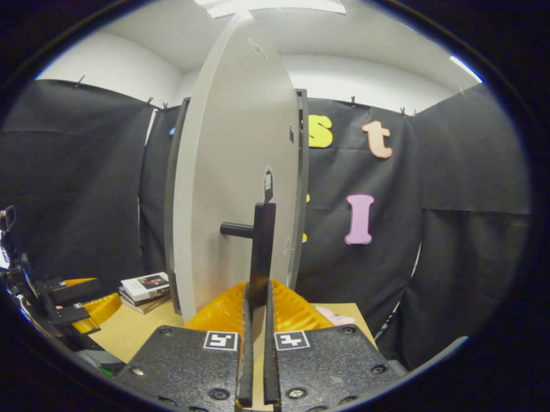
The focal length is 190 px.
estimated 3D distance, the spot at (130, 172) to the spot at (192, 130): 43.3 in.
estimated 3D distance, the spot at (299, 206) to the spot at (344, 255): 27.0 in.
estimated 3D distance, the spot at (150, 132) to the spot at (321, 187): 46.3 in.
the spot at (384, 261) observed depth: 35.1 in.
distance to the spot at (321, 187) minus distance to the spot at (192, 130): 33.7 in.
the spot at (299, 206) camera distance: 16.6 in.
